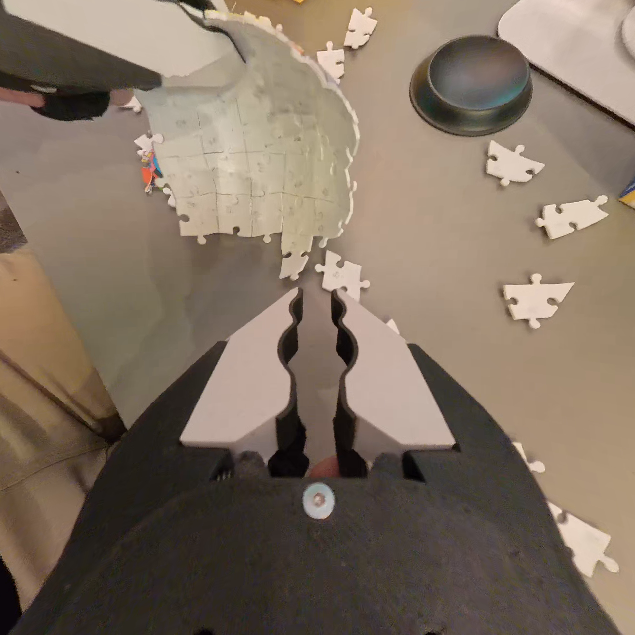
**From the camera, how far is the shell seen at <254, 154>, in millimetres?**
The camera is 181 millimetres from the shell seen at <254, 154>.

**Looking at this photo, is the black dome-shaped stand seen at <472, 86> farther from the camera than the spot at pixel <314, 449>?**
Yes.

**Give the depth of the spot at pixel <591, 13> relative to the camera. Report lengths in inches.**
The spot at pixel <591, 13> sits about 8.4 inches away.

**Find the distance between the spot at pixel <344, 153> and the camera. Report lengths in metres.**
It's 0.147 metres away.

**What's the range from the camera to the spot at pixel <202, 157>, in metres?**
Maybe 0.177 metres.

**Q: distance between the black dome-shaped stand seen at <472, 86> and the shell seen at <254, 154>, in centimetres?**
Close to 17.0 centimetres.

